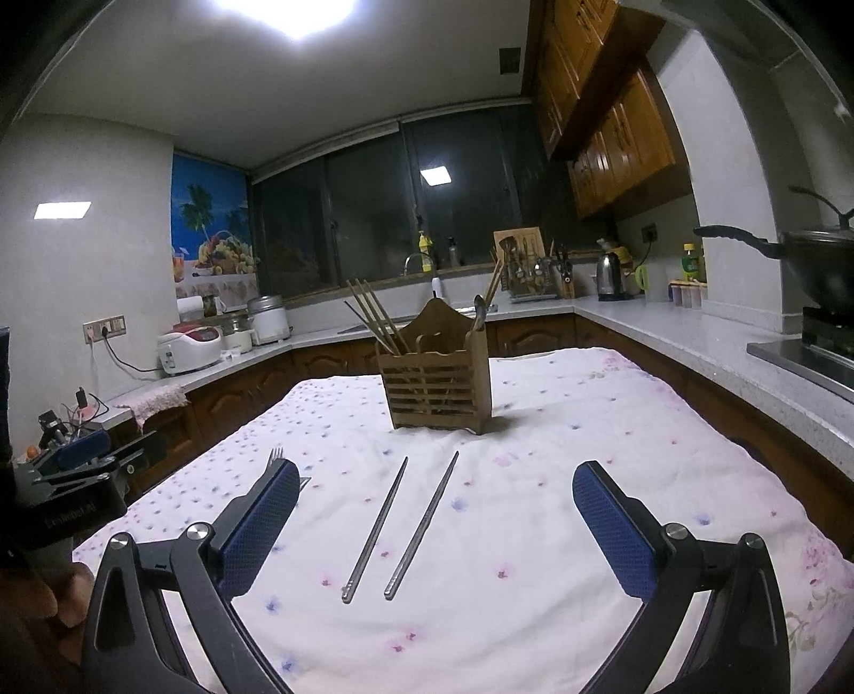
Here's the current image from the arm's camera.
Question: For my lab report, what is the width of the wooden holder at (437, 386)?
Answer: 0.158 m

Question: how far between the metal chopstick at (398, 574) and the wooden holder at (437, 386)
Answer: 0.274 m

Question: Which sits further from the lens, the wooden holder at (437, 386) or the metal chopstick at (398, 574)?
Answer: the wooden holder

